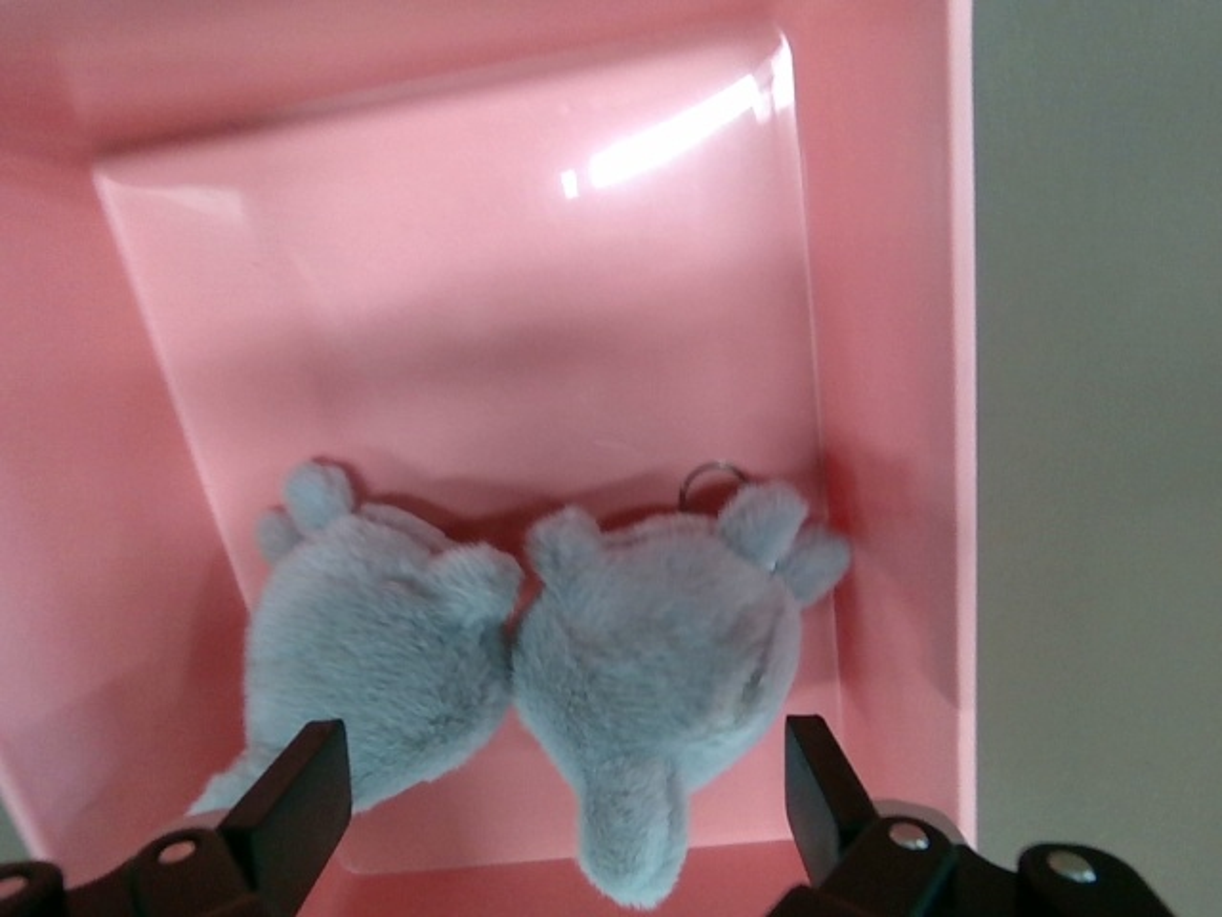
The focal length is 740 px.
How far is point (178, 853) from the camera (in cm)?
10.2
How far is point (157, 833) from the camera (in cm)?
23.3
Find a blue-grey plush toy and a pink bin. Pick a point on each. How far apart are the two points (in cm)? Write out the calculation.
Blue-grey plush toy: at (659, 639), depth ≈ 20.7 cm
Pink bin: at (520, 258), depth ≈ 23.2 cm
Offset across the image ≈ 12.1 cm
Depth offset = 23.2 - 20.7 = 2.5 cm
Total distance = √(offset across the image² + depth offset²) = √(12.1² + 2.5²) = 12.4 cm
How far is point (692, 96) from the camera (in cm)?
21.4
